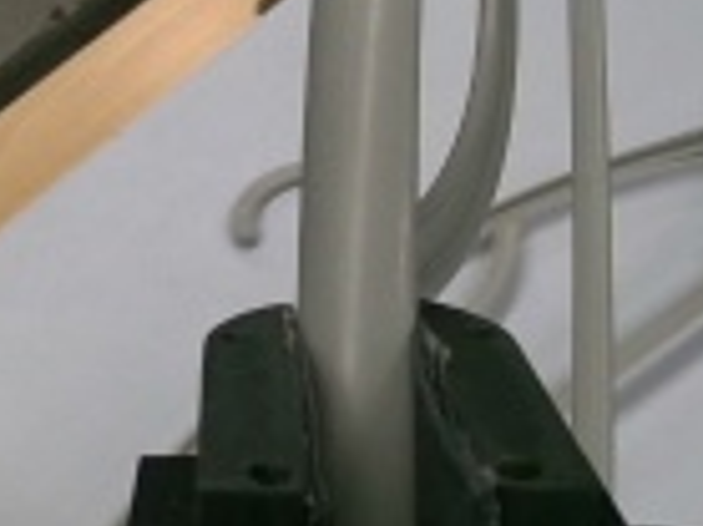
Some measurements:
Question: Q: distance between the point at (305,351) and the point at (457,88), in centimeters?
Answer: Best guess: 43.3 cm.

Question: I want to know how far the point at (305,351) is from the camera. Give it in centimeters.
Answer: Roughly 10.1 cm from the viewpoint.

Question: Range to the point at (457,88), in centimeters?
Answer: It's 52.2 cm away.

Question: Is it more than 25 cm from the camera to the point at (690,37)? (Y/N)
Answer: Y.

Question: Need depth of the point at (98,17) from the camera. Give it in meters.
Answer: Roughly 1.631 m from the viewpoint.

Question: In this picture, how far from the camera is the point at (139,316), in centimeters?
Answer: Around 45.7 cm.

